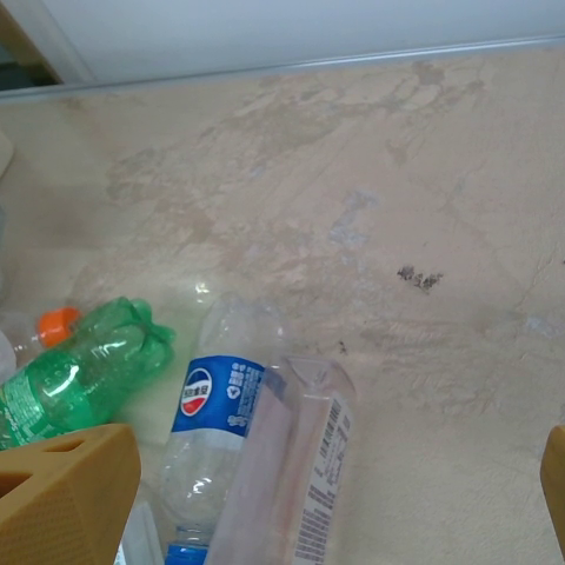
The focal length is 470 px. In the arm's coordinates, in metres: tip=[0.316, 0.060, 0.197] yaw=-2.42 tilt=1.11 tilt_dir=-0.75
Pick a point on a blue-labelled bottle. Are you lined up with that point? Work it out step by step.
Blue-labelled bottle: at (204, 412)
Going straight down, the gripper lands at: (413, 548)
Offset right in the image: about -0.102 m
Offset up in the image: about 0.061 m
Image right, in the arm's axes = (cos(yaw), sin(yaw)) = (cos(-2.42), sin(-2.42)) = (-0.751, -0.661)
Image up, in the arm's axes = (-sin(yaw), cos(yaw)) = (0.661, -0.751)
Move = offset right * image right + offset up * image up = -0.102 * (-0.751, -0.661) + 0.061 * (0.661, -0.751) = (0.117, 0.022) m
Goal = tip + move = (0.316, 0.060) + (0.117, 0.022) = (0.433, 0.082) m
Length of the move = sqrt(0.117^2 + 0.022^2) = 0.119 m
Lined up (within 0.02 m)? 0.119 >= 0.02, so no
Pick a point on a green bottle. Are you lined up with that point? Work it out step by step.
Green bottle: at (68, 371)
Going straight down, the gripper lands at: (413, 548)
Offset right in the image: about -0.196 m
Offset up in the image: about 0.092 m
Image right, in the arm's axes = (cos(yaw), sin(yaw)) = (cos(-2.42), sin(-2.42)) = (-0.751, -0.661)
Image up, in the arm's axes = (-sin(yaw), cos(yaw)) = (0.661, -0.751)
Move = offset right * image right + offset up * image up = -0.196 * (-0.751, -0.661) + 0.092 * (0.661, -0.751) = (0.208, 0.060) m
Goal = tip + move = (0.316, 0.060) + (0.208, 0.060) = (0.524, 0.120) m
Length of the move = sqrt(0.208^2 + 0.060^2) = 0.216 m
Lined up (within 0.02 m)? 0.216 >= 0.02, so no
